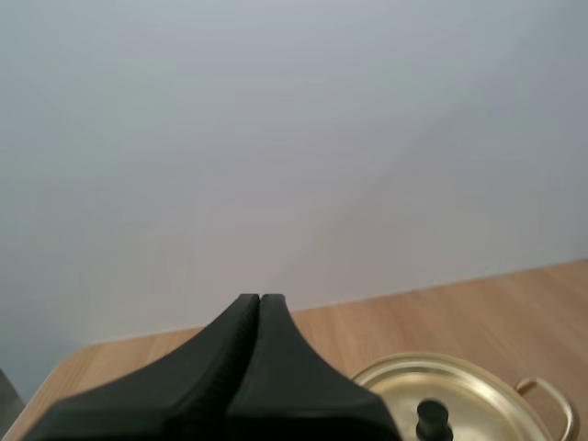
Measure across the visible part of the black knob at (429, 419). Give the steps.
Real size ≈ 2.0 cm
Edges: (419, 419), (447, 419)
Size in pixels = 447 − 419 = 28 px
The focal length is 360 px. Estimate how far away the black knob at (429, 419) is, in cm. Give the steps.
Distance = focal length × real size ÷ size in pixels = 360 × 2.0 ÷ 28 = 25.7 cm
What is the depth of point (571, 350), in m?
0.421
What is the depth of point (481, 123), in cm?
48.5
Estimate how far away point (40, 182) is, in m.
0.453
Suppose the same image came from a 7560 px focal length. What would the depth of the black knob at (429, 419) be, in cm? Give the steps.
Distance = focal length × real size ÷ size in pixels = 7560 × 2.0 ÷ 28 = 540.0 cm
